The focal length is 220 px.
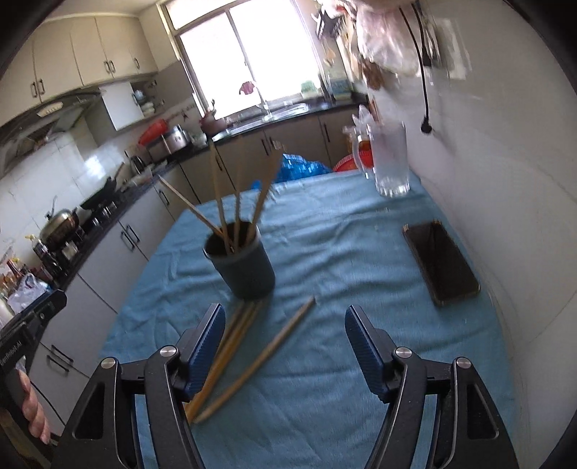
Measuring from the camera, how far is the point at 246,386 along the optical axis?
234 mm

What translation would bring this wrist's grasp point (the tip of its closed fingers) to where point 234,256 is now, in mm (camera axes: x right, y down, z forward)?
(-63, -28, 145)

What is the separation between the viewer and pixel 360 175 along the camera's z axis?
0.533m

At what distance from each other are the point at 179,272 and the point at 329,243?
322 millimetres

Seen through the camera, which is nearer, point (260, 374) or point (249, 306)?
point (260, 374)

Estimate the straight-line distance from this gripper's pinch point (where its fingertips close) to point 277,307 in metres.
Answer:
0.193

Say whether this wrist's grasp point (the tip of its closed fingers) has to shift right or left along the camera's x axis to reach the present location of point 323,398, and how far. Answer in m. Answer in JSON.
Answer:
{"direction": "right", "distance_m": 0.042}

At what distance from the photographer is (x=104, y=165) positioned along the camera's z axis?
4.205ft

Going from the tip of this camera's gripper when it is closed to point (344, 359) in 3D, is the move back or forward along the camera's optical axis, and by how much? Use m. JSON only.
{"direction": "forward", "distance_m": 0.100}

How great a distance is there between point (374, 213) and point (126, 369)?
0.436 meters

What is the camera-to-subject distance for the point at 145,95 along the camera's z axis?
1478mm

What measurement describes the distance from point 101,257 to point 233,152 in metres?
1.100

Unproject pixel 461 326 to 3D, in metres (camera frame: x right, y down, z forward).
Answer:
(0.220, 0.096, 0.198)

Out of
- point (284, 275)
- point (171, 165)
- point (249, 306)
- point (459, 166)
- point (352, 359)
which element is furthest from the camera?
point (171, 165)

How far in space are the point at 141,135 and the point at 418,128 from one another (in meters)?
2.286

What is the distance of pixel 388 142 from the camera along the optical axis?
1.208 feet

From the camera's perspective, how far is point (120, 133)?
1.337 meters

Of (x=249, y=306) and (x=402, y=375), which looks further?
(x=249, y=306)

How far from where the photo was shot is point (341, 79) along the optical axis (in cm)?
130.5

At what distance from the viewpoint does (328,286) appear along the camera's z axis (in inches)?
12.46

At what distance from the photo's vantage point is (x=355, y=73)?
0.768 metres

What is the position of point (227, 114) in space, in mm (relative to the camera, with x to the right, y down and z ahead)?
(-545, -1301, 1798)

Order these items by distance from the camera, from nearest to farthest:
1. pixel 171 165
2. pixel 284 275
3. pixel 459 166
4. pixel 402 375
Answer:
pixel 402 375 → pixel 284 275 → pixel 459 166 → pixel 171 165

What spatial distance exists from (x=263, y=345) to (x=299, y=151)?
137.0 centimetres

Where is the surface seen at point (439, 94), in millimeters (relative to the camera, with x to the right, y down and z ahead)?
(398, -398, 354)

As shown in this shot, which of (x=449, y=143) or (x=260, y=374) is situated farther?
(x=449, y=143)

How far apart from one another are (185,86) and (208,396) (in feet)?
7.539
